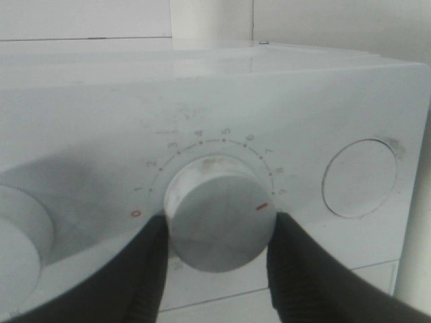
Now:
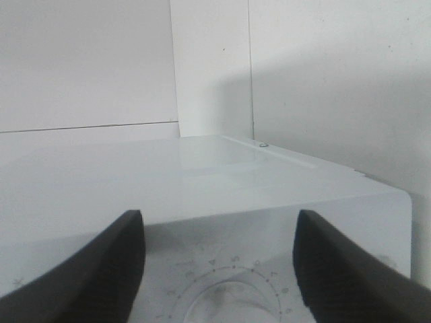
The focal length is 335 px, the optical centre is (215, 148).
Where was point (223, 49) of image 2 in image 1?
out of view
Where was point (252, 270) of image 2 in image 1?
[245, 146]
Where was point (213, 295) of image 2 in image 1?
[199, 167]
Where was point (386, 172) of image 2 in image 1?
[403, 57]
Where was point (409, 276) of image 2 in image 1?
[416, 164]
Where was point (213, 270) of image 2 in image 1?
[200, 142]
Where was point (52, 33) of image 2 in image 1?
out of view
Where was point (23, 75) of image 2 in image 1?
out of view
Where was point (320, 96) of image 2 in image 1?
out of view
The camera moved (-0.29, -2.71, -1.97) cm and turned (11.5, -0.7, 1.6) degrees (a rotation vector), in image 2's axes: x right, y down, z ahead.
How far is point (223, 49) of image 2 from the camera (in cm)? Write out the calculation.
Match in image 1: out of view, so can't triangulate
Depth: about 50.1 cm
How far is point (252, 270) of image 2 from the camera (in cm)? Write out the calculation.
Match in image 1: (245, 146)
Lens distortion: small
Without the rotation = (245, 146) rotated by (-11.5, 0.7, -1.6) degrees = (251, 213)
Parallax in y = 213 - 270 = -57 px
Pixels from centre = 213 - 148 = 65 px
Depth = (focal length * move down - pixels from centre * move ahead) / parallax = (335 * (-2.71) - 65 * (-1.97)) / (-57) = (-907.85 - (-128.05)) / (-57) = -779.8 / (-57) = 13.7 cm
